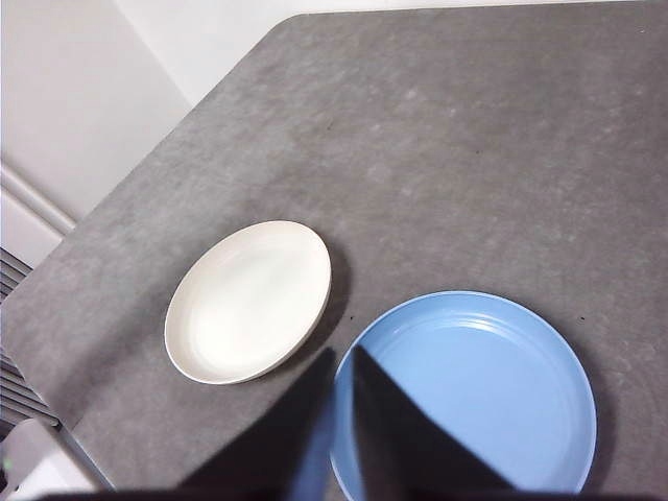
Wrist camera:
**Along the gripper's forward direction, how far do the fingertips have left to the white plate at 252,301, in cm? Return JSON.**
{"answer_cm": 36.2}

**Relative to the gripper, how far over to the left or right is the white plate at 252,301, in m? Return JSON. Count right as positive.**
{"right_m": -0.101}

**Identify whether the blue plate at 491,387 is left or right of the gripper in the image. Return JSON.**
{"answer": "right"}

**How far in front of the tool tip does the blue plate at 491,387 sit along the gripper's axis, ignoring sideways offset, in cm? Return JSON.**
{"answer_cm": 20.3}

